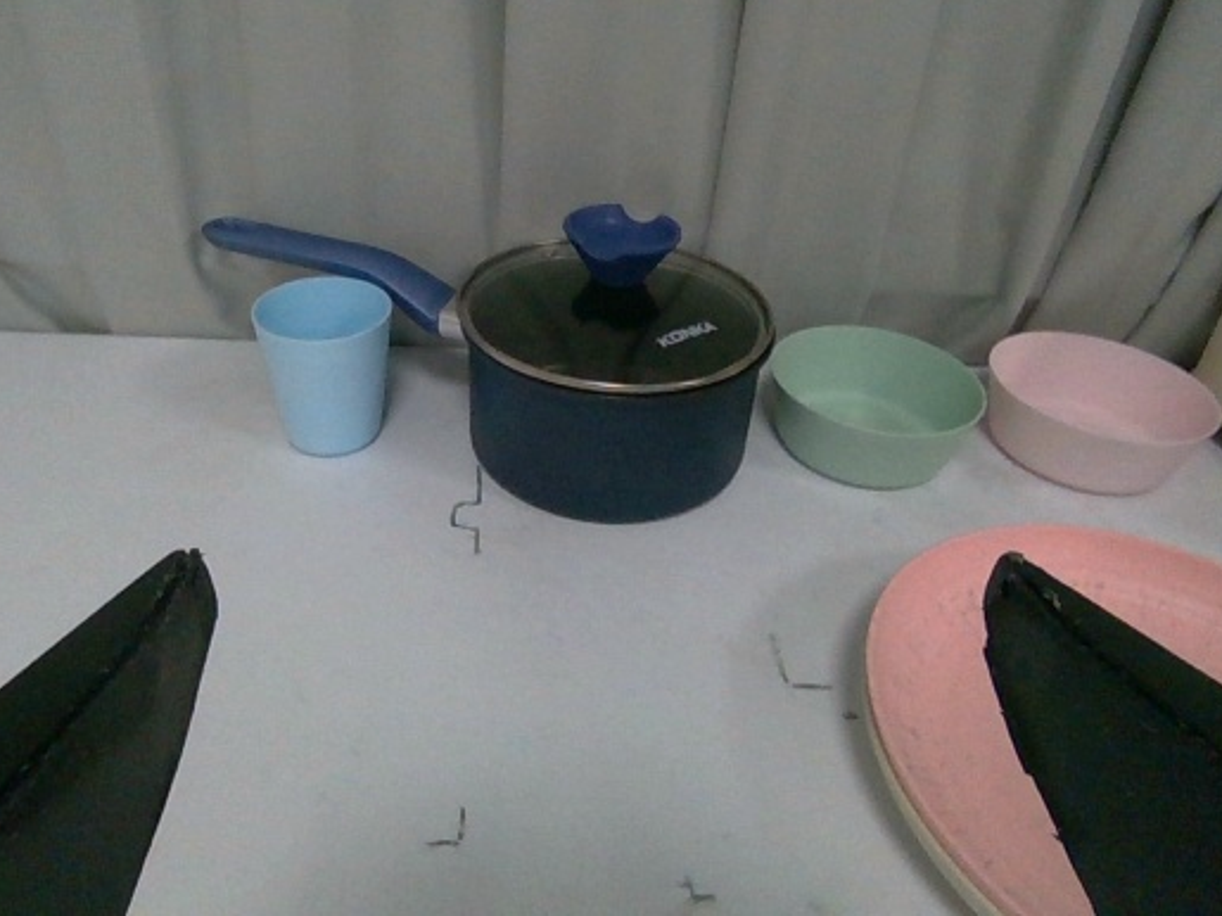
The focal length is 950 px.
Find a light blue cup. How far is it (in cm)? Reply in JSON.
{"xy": [333, 387], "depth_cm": 51.8}
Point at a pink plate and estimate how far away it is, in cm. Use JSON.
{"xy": [917, 649], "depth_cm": 40.8}
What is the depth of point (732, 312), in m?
0.51
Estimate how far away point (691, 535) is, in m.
0.50
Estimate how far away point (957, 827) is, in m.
0.34
